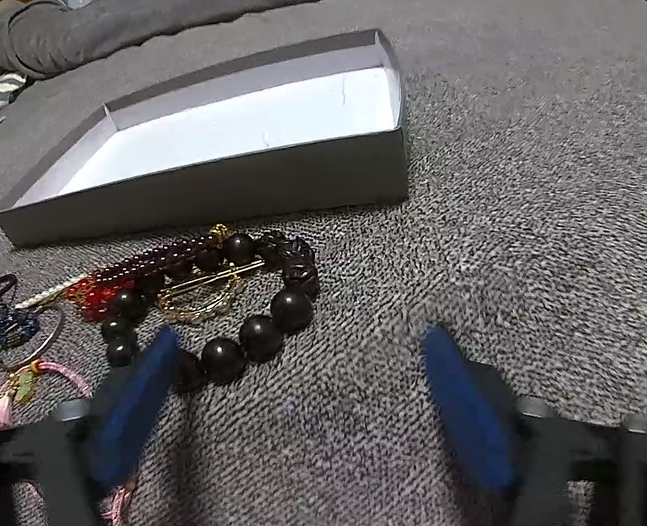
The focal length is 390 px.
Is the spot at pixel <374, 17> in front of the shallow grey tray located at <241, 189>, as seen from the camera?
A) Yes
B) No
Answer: B) No
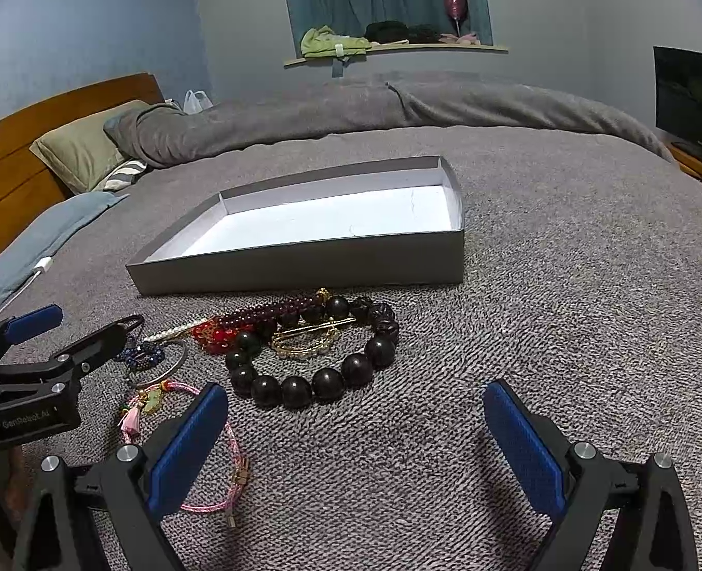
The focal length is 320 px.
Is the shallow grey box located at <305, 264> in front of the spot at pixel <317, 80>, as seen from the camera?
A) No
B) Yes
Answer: B) Yes
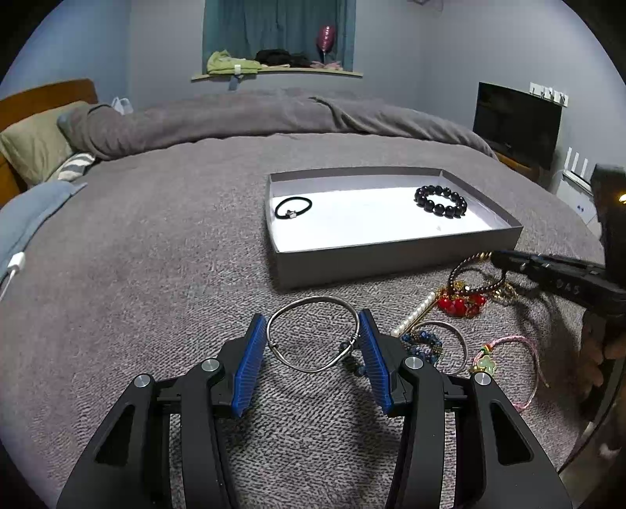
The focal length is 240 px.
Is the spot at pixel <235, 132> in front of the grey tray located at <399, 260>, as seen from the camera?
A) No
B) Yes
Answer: A) No
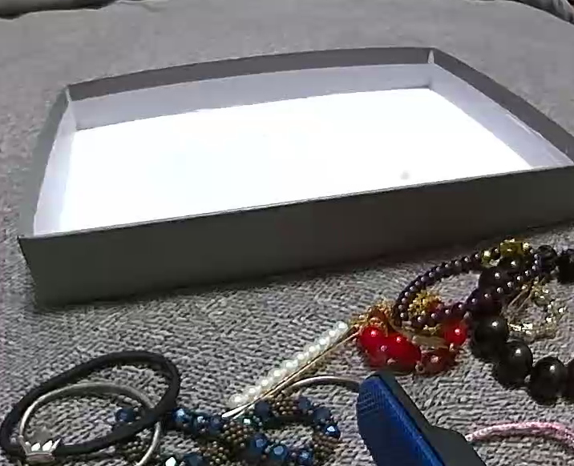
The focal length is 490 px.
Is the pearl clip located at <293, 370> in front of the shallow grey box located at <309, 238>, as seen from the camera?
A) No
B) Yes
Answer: B) Yes
